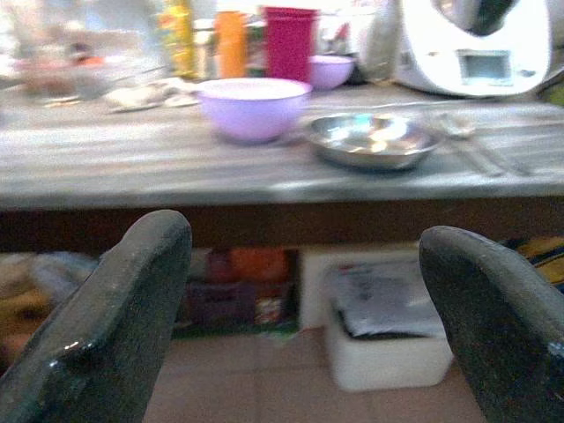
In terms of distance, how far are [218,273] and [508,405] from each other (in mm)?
961

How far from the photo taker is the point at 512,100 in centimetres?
75.4

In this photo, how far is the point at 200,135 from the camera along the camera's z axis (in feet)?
1.58

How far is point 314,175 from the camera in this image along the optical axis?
37.1 centimetres

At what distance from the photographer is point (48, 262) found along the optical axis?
84.5cm

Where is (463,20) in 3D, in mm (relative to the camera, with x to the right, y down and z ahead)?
(370, -398, 740)

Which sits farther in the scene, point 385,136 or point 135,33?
point 135,33

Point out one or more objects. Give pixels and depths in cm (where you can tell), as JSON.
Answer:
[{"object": "white kitchen appliance", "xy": [477, 43], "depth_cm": 73.7}, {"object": "orange bottle", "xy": [231, 41], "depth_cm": 67.1}, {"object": "red tumbler", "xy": [289, 41]}]

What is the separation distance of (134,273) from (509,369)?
7.2cm

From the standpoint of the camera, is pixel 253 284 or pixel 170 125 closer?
pixel 170 125

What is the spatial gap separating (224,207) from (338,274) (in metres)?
0.63

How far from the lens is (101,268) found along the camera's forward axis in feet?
0.22

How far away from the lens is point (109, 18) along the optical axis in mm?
821

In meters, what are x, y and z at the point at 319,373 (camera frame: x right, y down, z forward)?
(0.091, 0.439, 0.965)

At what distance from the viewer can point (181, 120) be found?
1.799ft

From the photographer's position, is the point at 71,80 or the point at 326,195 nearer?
the point at 326,195

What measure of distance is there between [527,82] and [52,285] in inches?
44.30

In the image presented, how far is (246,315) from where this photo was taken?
41.77 inches
